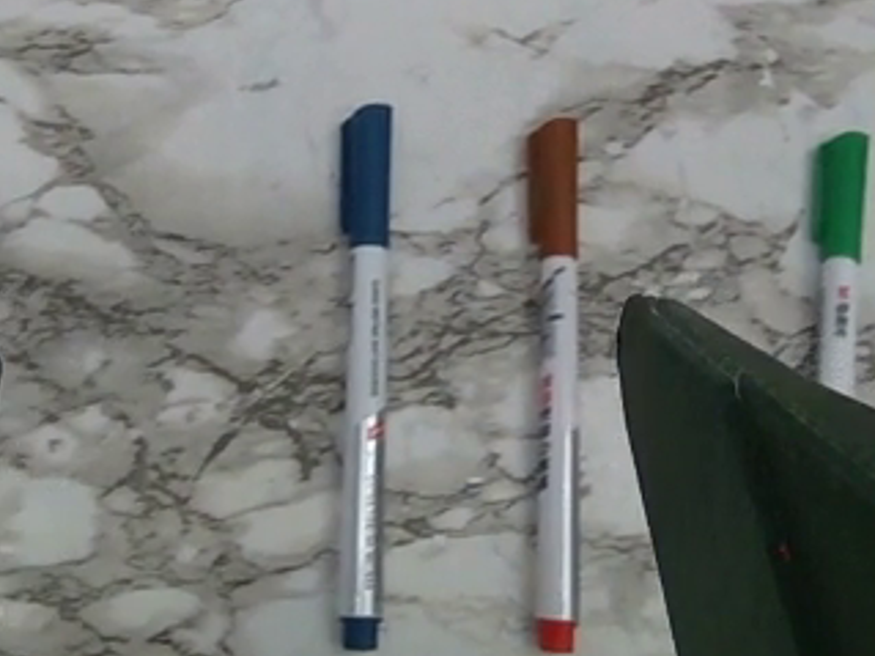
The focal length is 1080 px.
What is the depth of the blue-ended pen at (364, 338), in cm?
27.5
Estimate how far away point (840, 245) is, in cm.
30.9
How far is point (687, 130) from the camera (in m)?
0.33
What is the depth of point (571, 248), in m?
0.29
